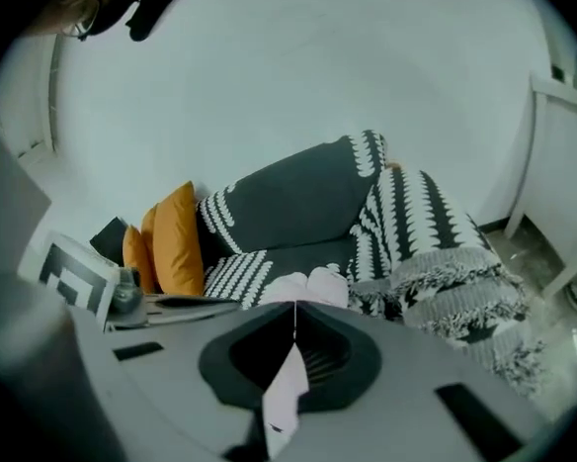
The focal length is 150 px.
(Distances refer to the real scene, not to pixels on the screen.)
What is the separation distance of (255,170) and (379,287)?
52.4 centimetres

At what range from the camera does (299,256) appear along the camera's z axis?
51.8 cm

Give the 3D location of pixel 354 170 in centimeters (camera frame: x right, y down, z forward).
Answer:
(17.9, -16.4, 36.6)

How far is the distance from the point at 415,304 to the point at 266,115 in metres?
0.559

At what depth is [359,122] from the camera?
34.1 centimetres

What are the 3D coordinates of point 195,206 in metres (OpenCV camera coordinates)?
(-0.445, -0.113, 0.643)

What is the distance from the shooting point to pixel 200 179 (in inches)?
23.14

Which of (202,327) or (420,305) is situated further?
(420,305)

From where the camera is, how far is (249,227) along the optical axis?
0.581 meters

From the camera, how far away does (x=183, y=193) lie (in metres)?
0.561

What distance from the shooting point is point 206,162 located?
527 mm

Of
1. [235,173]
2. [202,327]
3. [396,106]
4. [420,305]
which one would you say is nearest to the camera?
[202,327]

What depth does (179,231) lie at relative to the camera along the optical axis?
0.550 meters

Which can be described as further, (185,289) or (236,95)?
(185,289)

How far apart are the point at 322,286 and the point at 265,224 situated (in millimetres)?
328

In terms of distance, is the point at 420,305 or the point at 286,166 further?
the point at 286,166

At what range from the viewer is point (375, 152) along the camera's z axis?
0.330 meters

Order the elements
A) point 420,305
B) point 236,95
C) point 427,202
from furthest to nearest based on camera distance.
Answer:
point 236,95 > point 427,202 > point 420,305

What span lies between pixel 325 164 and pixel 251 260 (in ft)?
1.548

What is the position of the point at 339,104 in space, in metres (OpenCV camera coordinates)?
(0.139, -0.352, 0.322)

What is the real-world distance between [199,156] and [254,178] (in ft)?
0.877

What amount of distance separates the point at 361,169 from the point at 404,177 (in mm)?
121

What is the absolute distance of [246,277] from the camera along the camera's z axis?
0.543 meters
